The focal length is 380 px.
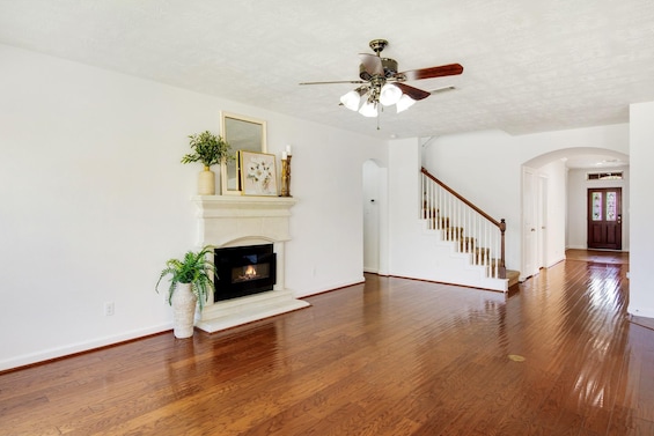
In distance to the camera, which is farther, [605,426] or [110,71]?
[110,71]

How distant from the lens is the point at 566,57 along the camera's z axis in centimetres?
334

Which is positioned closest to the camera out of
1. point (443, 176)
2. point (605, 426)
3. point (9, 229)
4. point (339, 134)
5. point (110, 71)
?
point (605, 426)

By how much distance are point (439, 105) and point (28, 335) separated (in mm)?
5034

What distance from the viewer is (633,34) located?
2.92m

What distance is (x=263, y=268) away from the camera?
5.04 metres

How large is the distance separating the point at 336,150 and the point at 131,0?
4.09m

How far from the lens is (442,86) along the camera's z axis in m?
4.11

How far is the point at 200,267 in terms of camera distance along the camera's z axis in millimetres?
3929

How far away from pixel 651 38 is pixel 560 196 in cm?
770

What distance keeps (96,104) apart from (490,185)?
6.54 m

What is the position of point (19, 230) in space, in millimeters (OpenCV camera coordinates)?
(-2595, 107, 3044)

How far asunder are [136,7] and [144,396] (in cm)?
271

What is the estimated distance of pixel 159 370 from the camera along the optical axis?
3106 mm

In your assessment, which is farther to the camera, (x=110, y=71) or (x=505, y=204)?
(x=505, y=204)

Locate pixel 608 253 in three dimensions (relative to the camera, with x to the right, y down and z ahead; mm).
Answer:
(8019, 1028, 11092)

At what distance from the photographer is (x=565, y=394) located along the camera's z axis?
279cm

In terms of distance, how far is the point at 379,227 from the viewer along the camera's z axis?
7.70 metres

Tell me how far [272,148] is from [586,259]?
29.9 feet

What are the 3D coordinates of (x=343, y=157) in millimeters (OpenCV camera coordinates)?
(265, -1010, 6326)

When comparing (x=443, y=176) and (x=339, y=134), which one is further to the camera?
(x=443, y=176)

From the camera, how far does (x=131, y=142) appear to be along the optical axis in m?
3.72

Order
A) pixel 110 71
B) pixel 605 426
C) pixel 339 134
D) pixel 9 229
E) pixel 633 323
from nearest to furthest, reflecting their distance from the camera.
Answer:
pixel 605 426 < pixel 9 229 < pixel 110 71 < pixel 633 323 < pixel 339 134
